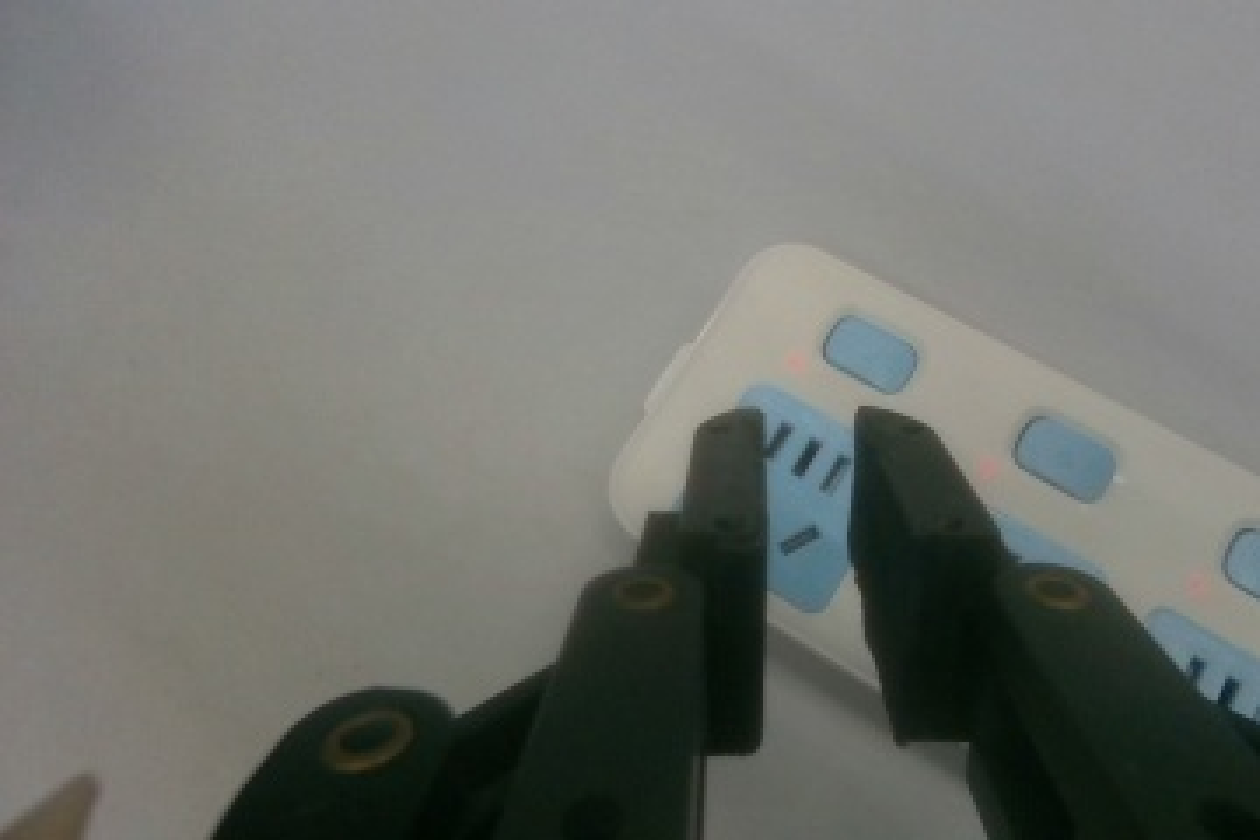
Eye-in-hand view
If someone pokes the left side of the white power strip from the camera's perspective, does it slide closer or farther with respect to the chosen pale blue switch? farther
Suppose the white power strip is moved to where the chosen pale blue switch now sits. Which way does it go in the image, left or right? left
